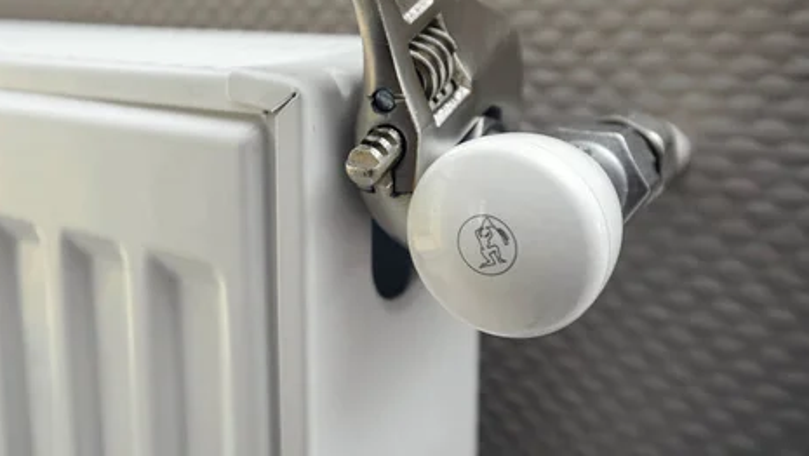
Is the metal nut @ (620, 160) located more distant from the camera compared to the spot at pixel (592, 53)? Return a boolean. false
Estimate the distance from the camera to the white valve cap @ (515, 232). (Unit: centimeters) 27.3 cm, roughly.
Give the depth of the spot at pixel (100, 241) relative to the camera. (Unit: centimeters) About 33.1 cm from the camera.
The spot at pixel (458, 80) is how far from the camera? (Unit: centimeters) 30.9 cm or so.
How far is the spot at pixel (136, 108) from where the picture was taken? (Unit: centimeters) Roughly 32.2 cm from the viewpoint.
